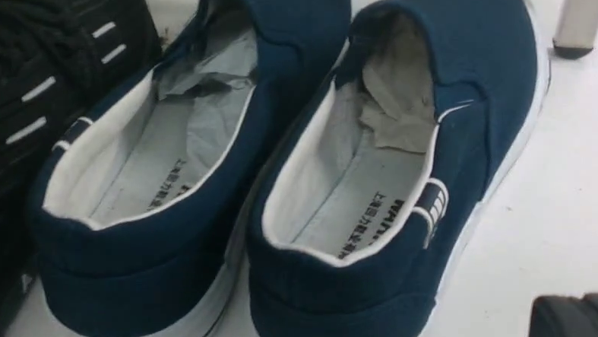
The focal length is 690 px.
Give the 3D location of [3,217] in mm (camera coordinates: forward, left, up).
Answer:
(264, 113, -19)

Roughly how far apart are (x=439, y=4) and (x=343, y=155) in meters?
0.078

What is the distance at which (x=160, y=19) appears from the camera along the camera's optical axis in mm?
432

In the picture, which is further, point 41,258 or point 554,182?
point 554,182

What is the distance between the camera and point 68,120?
30.0 cm

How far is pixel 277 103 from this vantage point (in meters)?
0.293

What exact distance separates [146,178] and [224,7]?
0.270ft

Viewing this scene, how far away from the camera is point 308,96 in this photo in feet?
1.068

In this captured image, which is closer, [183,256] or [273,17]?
[183,256]

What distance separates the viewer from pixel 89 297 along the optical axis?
0.741ft

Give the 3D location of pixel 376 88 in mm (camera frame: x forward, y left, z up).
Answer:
(325, -36, 38)

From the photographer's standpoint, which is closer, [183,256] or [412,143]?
[183,256]

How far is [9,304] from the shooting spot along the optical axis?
0.277m

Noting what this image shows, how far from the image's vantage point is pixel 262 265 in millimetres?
216

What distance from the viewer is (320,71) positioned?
335 mm

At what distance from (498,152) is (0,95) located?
203mm

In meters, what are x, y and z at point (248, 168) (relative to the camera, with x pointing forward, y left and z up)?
(0.264, 0.020, 0.000)

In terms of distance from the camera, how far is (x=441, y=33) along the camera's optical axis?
28.7 centimetres

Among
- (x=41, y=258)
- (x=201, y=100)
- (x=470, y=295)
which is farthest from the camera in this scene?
(x=201, y=100)

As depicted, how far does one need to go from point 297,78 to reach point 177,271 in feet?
0.377

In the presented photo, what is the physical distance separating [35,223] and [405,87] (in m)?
0.176

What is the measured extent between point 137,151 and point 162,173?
0.69 inches

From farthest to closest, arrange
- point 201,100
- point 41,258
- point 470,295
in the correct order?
point 201,100 > point 470,295 > point 41,258
